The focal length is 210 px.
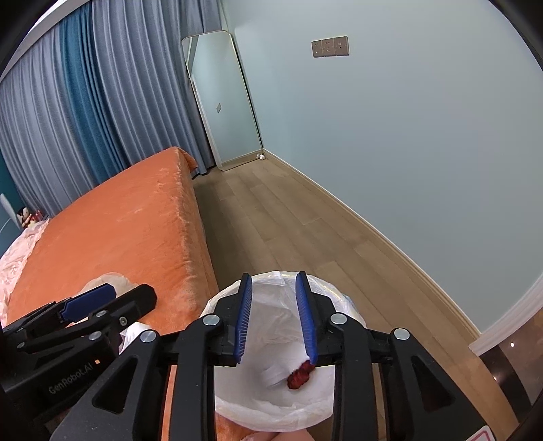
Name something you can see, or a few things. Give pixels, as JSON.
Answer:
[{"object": "tall mirror", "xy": [224, 102]}]

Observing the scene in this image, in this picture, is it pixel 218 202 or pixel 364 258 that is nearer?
pixel 364 258

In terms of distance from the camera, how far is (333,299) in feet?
0.975

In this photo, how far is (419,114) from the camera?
0.485 m

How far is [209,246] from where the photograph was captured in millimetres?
1165

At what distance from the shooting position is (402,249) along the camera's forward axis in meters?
0.832

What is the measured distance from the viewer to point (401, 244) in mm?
827

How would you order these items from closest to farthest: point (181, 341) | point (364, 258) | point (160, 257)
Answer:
1. point (181, 341)
2. point (160, 257)
3. point (364, 258)

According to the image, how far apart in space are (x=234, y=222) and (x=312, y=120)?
774 mm

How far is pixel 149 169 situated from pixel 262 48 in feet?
3.735

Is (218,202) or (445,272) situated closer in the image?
(445,272)

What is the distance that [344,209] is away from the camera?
1136mm

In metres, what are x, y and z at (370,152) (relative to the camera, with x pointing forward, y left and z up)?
(0.798, -0.418, 0.323)

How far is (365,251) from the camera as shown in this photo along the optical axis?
96.1cm

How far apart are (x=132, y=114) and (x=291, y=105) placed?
4.471 ft

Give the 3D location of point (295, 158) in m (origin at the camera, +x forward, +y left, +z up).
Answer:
(1.482, -0.165, 0.506)

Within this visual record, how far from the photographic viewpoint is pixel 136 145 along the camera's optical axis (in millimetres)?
1506

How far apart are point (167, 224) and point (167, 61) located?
165.0 cm
